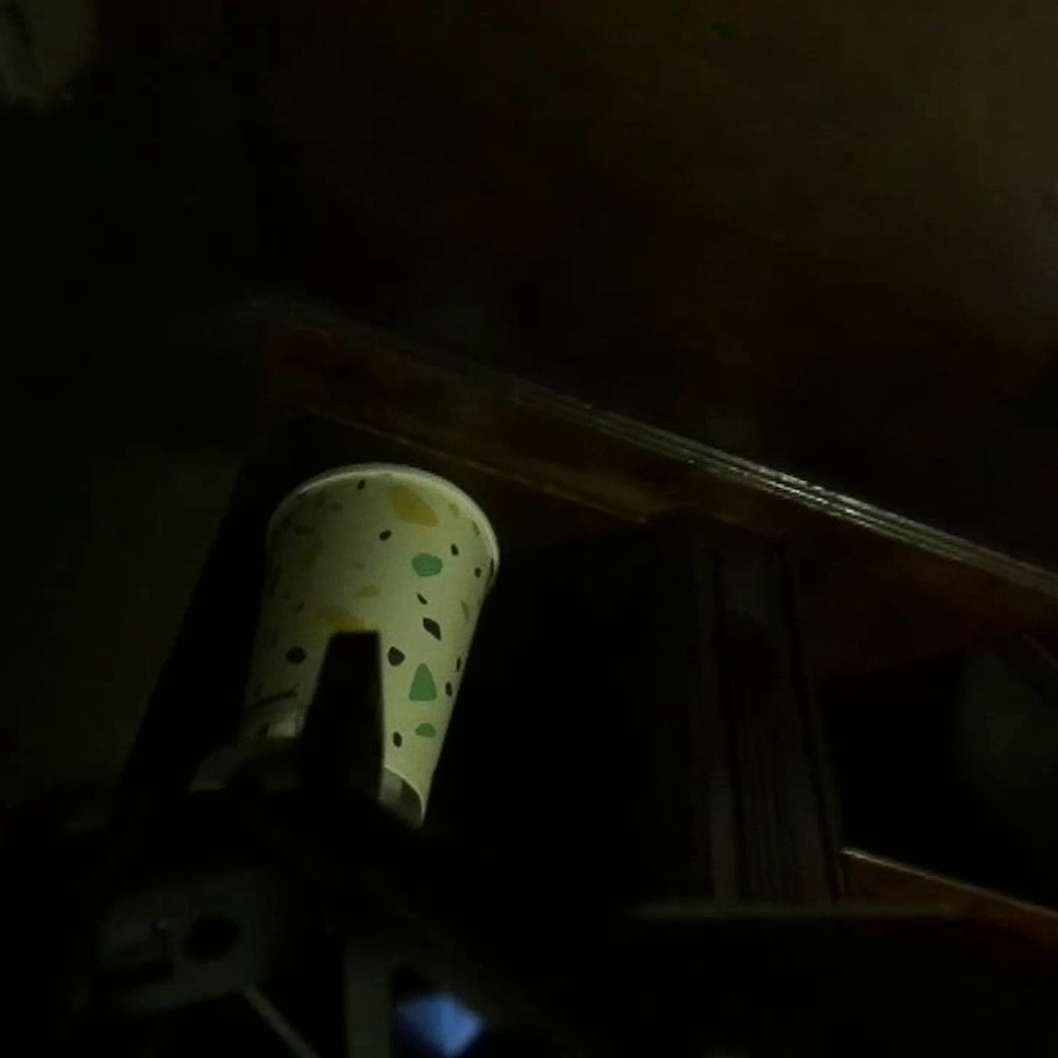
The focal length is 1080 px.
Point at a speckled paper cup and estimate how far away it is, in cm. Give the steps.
Pixel: (426, 588)
Edges: (262, 602), (466, 662)
Size in the image = √((466 - 262)² + (662 - 602)²) = 213 px
True size ≈ 7.0 cm
Distance from the camera = focal length · true size / size in the image = 1080 · 7.0 / 213 = 35.5 cm
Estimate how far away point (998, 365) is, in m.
0.34
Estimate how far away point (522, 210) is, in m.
0.32
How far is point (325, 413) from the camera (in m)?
0.36
